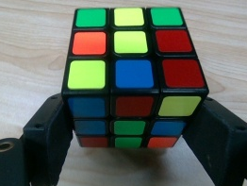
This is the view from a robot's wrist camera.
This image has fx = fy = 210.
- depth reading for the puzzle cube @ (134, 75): 2.8 inches.
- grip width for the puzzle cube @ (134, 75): 1.9 inches.
